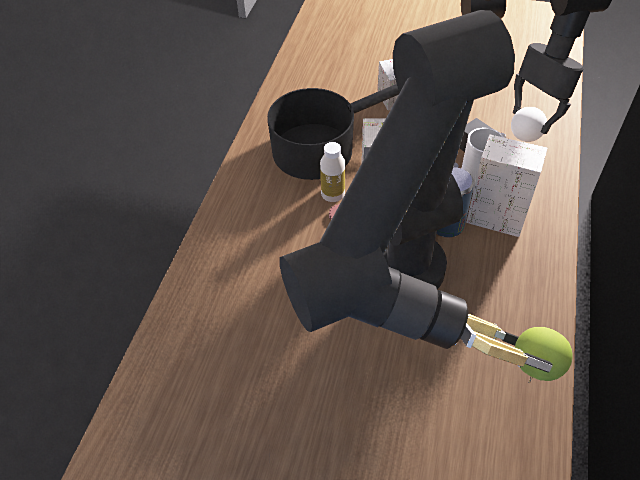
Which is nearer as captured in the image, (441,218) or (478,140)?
(441,218)

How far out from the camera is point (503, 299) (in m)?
1.114

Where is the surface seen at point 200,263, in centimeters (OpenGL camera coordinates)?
(-21.5, -4.2, -117.9)

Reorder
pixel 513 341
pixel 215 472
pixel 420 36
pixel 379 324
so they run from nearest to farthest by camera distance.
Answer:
pixel 420 36 → pixel 379 324 → pixel 513 341 → pixel 215 472

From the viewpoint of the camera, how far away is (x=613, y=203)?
1.839 meters

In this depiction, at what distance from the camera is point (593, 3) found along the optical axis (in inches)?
42.76

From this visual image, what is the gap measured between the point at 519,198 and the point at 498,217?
0.213ft

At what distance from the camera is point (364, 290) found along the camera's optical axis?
769mm

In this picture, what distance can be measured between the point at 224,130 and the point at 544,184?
54.99 inches

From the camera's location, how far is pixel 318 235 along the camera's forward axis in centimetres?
121.3

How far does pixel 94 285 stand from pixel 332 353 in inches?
45.36

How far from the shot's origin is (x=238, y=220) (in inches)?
48.85

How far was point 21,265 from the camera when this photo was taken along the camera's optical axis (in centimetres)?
202.7

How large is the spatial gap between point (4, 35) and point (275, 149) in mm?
2101

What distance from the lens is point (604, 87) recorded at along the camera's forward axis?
249.6 centimetres

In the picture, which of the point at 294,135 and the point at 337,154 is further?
the point at 294,135

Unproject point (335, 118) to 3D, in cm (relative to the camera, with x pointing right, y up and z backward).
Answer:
(3.2, 25.4, -136.9)
